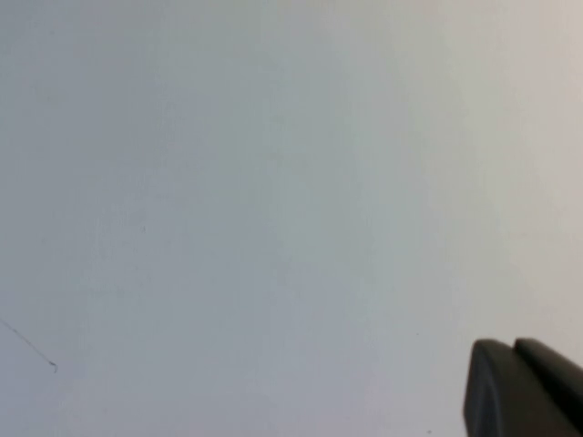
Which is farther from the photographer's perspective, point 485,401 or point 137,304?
point 137,304

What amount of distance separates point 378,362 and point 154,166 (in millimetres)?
199

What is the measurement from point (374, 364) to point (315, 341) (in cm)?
4.3

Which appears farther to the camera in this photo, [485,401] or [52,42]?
[52,42]

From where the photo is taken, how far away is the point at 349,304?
371 mm

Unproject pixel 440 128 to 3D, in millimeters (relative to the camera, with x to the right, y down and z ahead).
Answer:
(101, -68, 371)

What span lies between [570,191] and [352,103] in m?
0.16

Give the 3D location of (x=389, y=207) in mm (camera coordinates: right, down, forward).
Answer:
(67, -16, 371)

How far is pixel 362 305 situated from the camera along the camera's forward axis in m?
0.37

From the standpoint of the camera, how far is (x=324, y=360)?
37.2 cm

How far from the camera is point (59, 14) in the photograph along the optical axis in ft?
1.17

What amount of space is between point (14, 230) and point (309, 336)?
204mm

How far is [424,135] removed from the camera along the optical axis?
0.37m

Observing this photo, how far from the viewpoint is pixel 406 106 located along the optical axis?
1.212 ft

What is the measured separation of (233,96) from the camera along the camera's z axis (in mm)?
363

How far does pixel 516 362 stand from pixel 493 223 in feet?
0.95

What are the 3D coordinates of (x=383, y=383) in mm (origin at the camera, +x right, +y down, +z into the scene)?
(63, 103, 374)

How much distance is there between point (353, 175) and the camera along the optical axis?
369 millimetres

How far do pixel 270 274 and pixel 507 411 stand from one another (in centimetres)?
28.5

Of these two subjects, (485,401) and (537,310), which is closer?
(485,401)

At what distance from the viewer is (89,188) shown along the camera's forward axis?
0.36 meters
